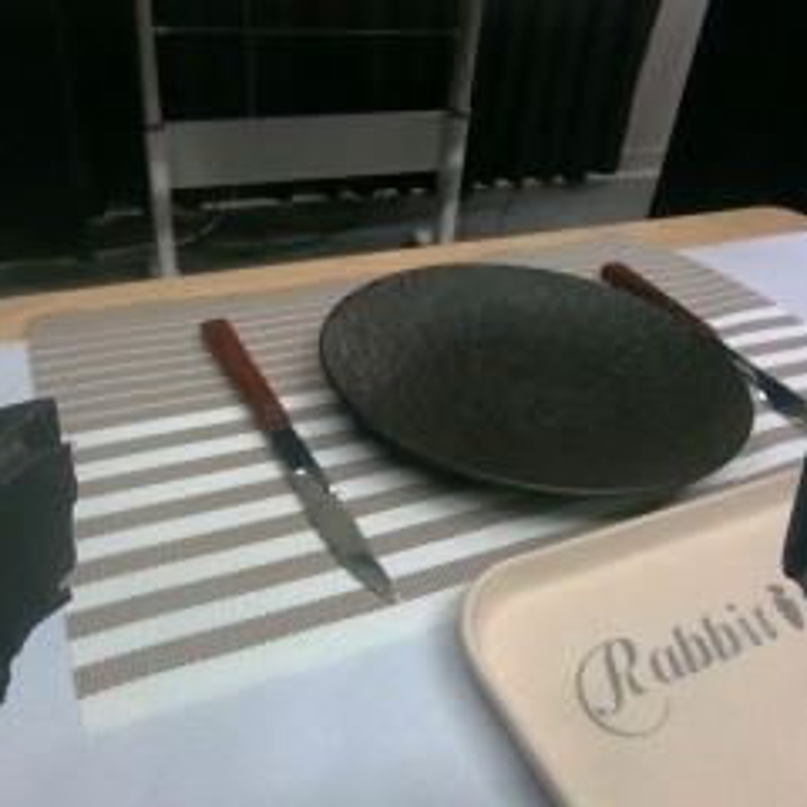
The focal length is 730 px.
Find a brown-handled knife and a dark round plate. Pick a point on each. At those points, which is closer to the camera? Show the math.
Brown-handled knife: pixel (294, 452), depth ≈ 31.7 cm
Dark round plate: pixel (532, 371), depth ≈ 37.8 cm
Depths: 31.7 < 37.8
Closer to the camera: brown-handled knife
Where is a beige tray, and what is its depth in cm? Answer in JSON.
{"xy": [657, 670], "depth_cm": 23.8}
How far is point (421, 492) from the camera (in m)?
0.307
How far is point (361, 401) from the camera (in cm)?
32.6
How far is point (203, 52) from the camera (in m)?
1.815
